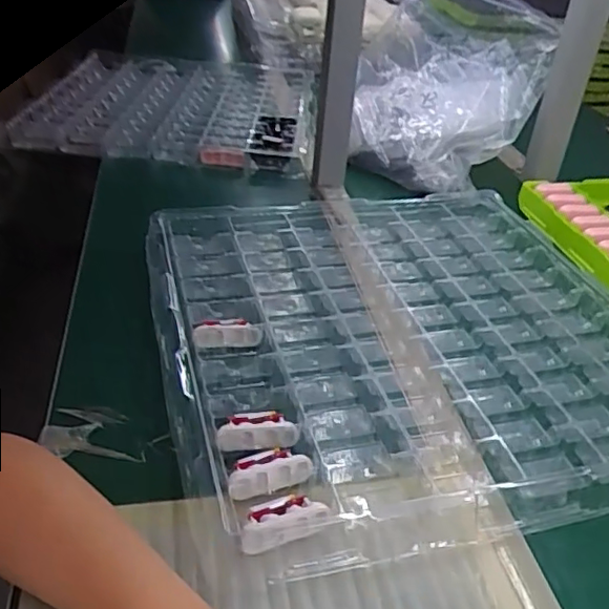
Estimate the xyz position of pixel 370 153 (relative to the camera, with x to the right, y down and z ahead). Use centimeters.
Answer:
(10.1, -23.2, 97.3)

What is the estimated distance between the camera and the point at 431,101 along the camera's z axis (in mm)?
974

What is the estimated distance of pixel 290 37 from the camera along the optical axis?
131.0 centimetres

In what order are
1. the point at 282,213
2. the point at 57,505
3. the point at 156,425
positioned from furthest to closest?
the point at 282,213 > the point at 156,425 > the point at 57,505

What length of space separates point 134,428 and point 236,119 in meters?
0.743

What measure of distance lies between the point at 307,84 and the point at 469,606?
3.371ft

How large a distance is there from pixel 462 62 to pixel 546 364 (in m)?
0.633

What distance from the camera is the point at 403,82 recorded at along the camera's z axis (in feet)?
3.253

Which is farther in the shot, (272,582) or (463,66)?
(463,66)

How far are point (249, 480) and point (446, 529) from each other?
0.143 meters

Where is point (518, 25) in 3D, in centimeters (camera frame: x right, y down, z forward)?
(33.8, -44.0, 99.5)

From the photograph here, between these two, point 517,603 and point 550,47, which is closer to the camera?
point 517,603

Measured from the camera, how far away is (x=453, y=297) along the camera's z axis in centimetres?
68.1

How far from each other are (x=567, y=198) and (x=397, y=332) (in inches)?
15.79

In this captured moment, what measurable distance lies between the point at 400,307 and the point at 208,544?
303mm

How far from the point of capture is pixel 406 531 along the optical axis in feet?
1.462

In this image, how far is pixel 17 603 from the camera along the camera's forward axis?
37.4 cm

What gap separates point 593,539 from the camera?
46.5 cm

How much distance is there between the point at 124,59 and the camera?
4.031ft

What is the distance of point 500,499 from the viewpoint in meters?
0.469

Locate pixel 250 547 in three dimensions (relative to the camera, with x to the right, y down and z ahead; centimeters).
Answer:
(-3.6, 16.1, 41.7)

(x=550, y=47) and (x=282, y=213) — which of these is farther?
(x=550, y=47)

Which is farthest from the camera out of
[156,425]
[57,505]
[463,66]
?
[463,66]
